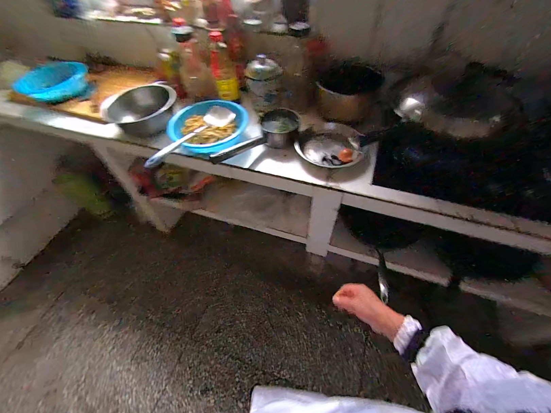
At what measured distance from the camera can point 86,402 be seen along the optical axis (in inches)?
41.58

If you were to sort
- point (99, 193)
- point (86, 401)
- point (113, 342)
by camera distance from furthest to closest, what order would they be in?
point (99, 193) → point (113, 342) → point (86, 401)

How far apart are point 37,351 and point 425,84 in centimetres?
204.2

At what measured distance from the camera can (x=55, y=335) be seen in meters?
1.254

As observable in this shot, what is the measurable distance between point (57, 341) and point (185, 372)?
70.7 cm

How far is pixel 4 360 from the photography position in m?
1.188

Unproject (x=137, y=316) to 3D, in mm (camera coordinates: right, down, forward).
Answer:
(-715, 572, 1254)

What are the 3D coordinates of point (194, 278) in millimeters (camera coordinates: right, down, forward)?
(-459, 408, 1365)

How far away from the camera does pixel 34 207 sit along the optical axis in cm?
135.2

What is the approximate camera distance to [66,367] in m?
1.144

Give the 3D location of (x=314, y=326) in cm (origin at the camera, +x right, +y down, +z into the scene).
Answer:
(19.1, 59.2, 118.5)

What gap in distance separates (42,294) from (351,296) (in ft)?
5.883

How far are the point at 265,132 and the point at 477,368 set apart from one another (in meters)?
0.777

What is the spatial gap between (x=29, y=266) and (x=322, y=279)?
1696mm

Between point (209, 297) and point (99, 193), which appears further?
point (99, 193)

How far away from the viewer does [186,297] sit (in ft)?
4.312

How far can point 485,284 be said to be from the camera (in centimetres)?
72.6

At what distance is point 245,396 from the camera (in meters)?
1.042

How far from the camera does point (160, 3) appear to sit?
1046mm

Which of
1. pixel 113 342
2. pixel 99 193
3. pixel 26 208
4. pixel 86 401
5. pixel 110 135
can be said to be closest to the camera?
pixel 110 135

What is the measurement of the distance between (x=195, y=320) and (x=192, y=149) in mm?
894

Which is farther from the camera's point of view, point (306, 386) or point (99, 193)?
point (99, 193)

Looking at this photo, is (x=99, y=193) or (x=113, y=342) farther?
(x=99, y=193)
